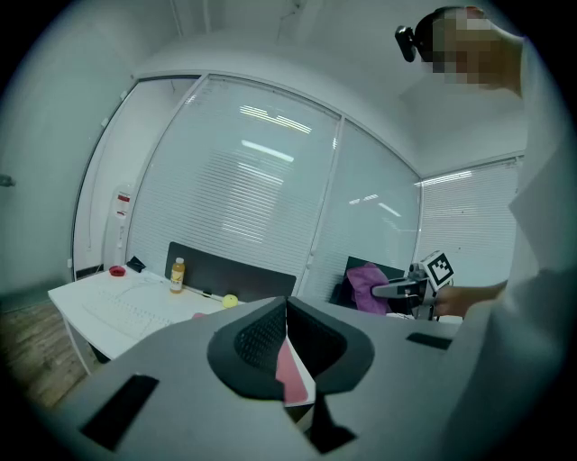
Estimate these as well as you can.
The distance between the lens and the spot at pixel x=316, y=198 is 883 mm.
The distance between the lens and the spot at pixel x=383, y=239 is 1028 mm.
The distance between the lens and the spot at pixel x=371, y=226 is 994 mm.
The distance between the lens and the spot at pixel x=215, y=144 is 733 mm.
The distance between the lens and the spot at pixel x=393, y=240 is 1063 mm.
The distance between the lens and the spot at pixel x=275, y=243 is 817 mm.
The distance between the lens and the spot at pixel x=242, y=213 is 775 mm.
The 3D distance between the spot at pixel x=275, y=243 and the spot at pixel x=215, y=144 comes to 752 mm.
